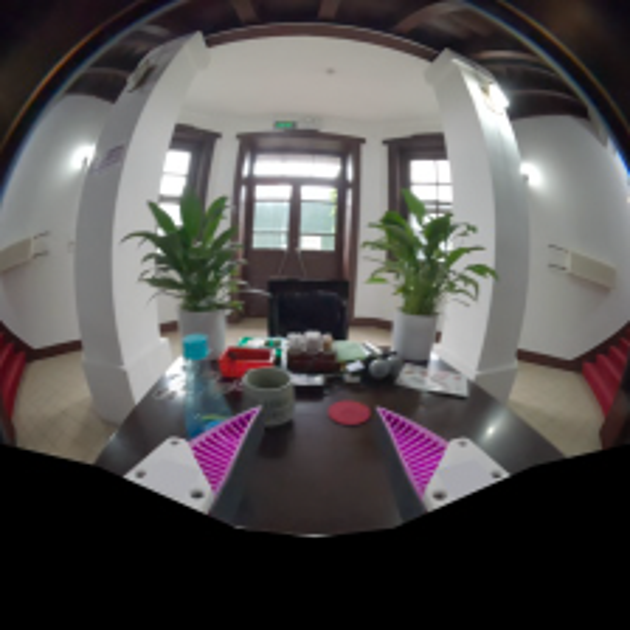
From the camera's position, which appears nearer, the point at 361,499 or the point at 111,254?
the point at 361,499

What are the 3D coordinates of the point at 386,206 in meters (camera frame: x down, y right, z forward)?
(-1.850, 1.214, 3.851)

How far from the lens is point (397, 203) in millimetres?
3727

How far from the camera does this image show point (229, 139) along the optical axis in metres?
3.343

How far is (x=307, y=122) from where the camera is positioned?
338.4cm

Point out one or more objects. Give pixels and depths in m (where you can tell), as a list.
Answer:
- dark round table (316, 479)
- wooden double door (296, 220): 4.151 m
- grey-green cup (268, 392)
- red coaster (350, 414)

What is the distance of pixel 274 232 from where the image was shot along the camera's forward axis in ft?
13.851

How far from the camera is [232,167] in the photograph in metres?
3.519

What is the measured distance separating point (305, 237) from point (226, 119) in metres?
2.861

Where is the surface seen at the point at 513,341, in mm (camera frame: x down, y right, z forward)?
(163, 1144, 1072)

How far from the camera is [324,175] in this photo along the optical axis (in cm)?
397.4

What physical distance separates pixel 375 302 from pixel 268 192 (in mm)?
2773

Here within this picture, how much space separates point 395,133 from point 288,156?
6.686 ft

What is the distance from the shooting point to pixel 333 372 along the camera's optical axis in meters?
0.653

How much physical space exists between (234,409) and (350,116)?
15.612 feet

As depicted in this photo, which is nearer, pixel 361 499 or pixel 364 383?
pixel 361 499

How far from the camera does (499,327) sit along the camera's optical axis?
103.8cm

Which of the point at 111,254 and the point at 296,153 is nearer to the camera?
the point at 111,254
